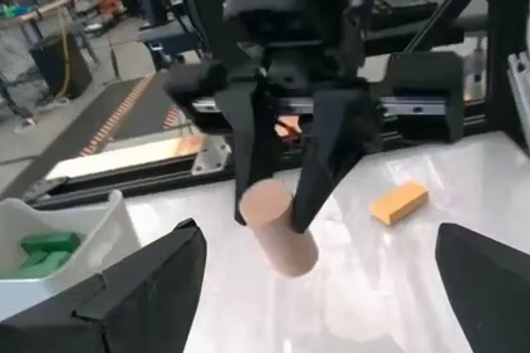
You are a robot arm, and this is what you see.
1. Numbering them 1 and 2 from the right in this photo, which gets number 1, the small orange block at 406,196 or the pale tan round block at 289,246?
The small orange block
2. If the small orange block at 406,196 were spun around to face directly toward the pale tan round block at 289,246, which side of the picture would it be facing, left or right?
Left
3. Suppose the lens is sharp at the distance of the pale tan round block at 289,246. Is the small orange block at 406,196 blurry from being in front of the focus or behind the focus?
Behind the focus
